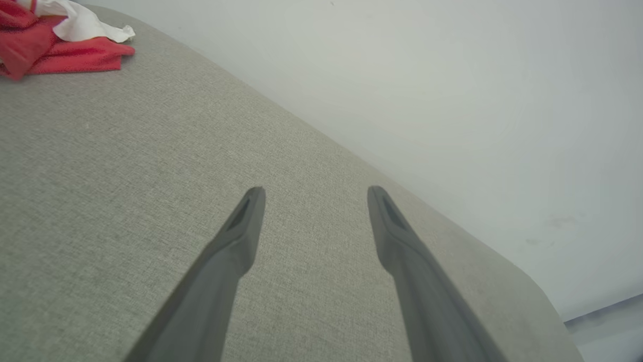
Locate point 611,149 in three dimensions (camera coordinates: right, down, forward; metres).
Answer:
(0.708, -0.077, 0.587)

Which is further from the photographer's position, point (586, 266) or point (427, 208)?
point (586, 266)

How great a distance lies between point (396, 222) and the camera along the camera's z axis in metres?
0.085

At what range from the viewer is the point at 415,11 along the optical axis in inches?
19.74

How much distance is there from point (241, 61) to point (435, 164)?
552mm

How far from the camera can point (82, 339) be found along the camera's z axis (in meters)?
0.141

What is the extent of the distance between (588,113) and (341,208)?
65.2 cm

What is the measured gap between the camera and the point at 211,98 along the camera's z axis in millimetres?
343

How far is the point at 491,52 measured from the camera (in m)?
0.520

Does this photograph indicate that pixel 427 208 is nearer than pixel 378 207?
No

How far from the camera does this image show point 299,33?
1.829ft

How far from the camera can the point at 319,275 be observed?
24.9 cm

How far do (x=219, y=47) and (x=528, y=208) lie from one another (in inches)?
36.29

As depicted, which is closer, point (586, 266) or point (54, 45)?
point (54, 45)

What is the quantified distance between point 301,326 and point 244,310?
0.049 m

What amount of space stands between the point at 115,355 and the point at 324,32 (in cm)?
59.5

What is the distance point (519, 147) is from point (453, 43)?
1.029 feet

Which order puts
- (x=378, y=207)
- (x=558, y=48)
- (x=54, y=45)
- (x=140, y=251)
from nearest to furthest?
1. (x=378, y=207)
2. (x=140, y=251)
3. (x=54, y=45)
4. (x=558, y=48)

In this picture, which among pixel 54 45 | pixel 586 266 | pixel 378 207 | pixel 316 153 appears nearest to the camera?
pixel 378 207

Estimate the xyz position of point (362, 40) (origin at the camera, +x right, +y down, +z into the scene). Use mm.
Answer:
(86, -301, 546)

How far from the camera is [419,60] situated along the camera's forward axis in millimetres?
551

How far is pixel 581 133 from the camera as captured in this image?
580 millimetres

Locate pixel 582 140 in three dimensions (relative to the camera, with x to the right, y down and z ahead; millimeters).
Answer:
(629, -96, 589)
